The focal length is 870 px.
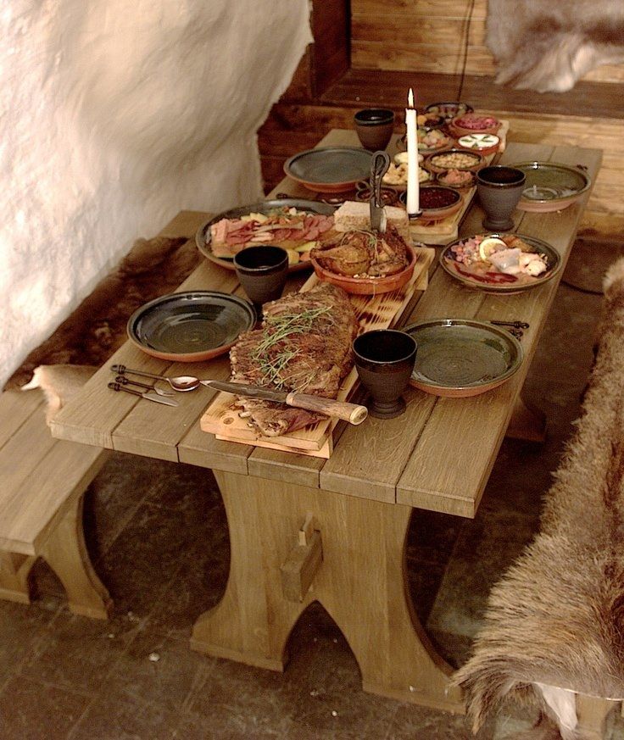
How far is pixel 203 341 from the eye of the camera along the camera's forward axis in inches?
86.3

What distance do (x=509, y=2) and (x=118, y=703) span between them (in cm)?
385

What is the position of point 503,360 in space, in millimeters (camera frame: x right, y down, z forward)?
(444, -22, 2027)

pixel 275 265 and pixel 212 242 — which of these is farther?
pixel 212 242

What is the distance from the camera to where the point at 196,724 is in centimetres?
225

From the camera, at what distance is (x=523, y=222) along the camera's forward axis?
2738 millimetres

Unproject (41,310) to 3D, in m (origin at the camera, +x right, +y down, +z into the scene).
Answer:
(-0.86, -0.19, 2.79)

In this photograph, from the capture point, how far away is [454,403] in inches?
76.5

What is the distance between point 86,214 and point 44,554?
1.15 metres

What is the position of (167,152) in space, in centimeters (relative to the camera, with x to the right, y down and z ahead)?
(-57, -87, 347)

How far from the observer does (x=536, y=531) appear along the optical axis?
8.94ft

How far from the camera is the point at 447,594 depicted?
8.43 ft

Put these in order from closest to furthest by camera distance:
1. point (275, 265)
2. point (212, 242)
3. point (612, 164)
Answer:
point (275, 265)
point (212, 242)
point (612, 164)

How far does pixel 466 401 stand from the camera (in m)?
1.95

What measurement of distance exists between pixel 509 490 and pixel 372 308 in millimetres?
1079

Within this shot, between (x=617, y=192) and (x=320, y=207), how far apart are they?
6.97 feet

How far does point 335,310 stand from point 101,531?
1307mm

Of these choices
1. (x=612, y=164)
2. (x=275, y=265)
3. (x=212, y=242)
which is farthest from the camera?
(x=612, y=164)

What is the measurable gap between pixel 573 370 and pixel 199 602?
1.80 meters

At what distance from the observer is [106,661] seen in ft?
7.98

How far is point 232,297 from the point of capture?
2293mm

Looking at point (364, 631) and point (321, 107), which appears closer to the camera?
point (364, 631)
